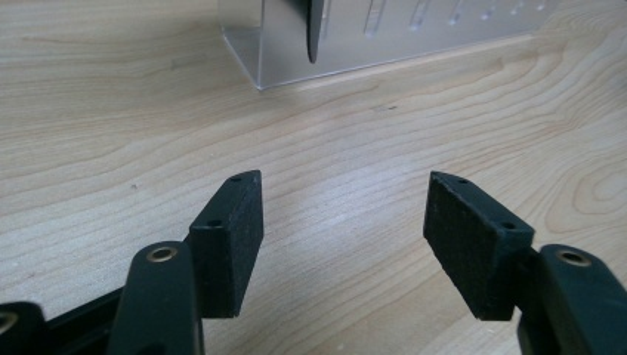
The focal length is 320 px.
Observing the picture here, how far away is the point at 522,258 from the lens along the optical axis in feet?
0.237

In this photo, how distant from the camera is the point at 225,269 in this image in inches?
2.92

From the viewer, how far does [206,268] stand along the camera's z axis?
7.4cm

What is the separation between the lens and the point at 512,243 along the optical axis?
0.071 meters

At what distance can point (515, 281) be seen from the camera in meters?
0.074
